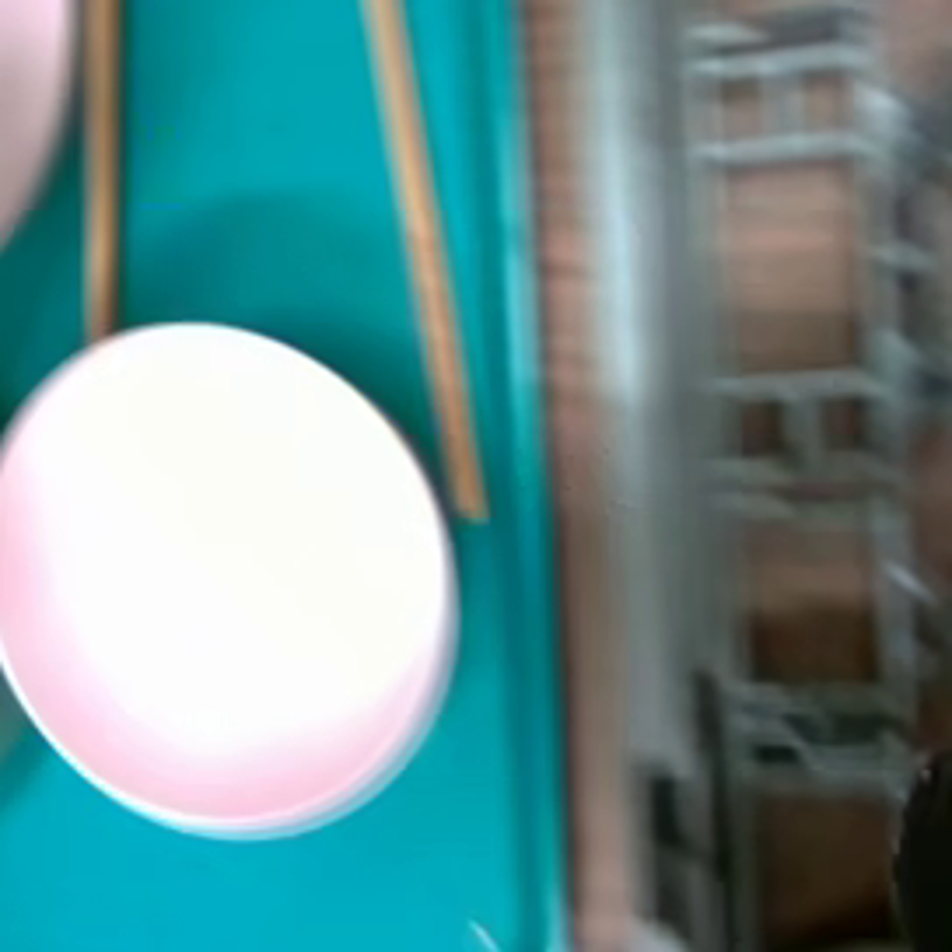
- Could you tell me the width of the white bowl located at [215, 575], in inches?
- 5.1 inches.
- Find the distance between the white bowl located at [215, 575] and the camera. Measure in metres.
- 0.303 metres.
